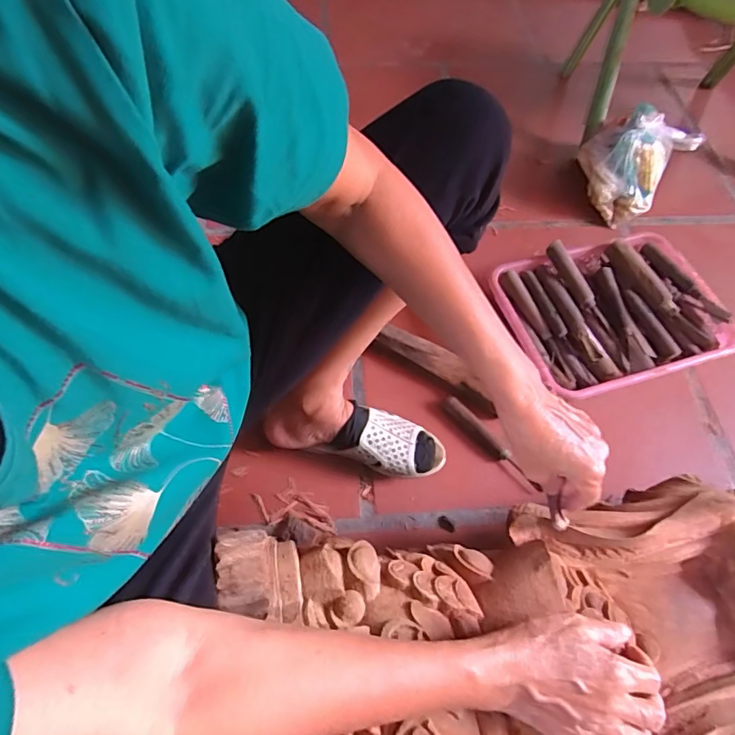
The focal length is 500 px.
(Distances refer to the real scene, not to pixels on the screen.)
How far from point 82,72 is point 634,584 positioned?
0.566 m

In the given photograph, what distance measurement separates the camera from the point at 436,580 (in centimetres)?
43.9

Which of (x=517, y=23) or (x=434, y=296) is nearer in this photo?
(x=434, y=296)

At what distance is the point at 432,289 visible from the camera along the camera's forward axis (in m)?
0.386

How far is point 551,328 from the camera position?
71.5cm

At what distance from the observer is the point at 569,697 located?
13.86 inches

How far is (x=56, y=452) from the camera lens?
25.8 centimetres

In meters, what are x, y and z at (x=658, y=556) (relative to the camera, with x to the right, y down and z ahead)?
(0.285, 0.185, 0.485)

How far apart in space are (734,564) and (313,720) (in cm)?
43.1

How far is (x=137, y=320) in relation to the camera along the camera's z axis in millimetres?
248

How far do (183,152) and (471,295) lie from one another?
247mm

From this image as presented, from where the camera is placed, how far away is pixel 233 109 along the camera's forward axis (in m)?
0.200

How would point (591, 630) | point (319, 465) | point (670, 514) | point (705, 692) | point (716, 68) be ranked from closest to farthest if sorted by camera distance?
point (591, 630) → point (705, 692) → point (670, 514) → point (319, 465) → point (716, 68)

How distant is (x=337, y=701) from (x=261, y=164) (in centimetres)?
29.8

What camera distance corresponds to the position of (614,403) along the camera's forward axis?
709 millimetres

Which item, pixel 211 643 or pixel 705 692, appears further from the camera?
pixel 705 692

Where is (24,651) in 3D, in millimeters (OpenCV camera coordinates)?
(-149, 123, 216)

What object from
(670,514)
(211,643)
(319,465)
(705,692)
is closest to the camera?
(211,643)

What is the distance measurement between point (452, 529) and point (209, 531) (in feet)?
1.079

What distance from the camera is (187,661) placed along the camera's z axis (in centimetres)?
26.8

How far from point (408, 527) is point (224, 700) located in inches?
15.62

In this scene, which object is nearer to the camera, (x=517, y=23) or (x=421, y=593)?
(x=421, y=593)

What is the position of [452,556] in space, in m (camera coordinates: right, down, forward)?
(0.083, 0.184, 0.483)
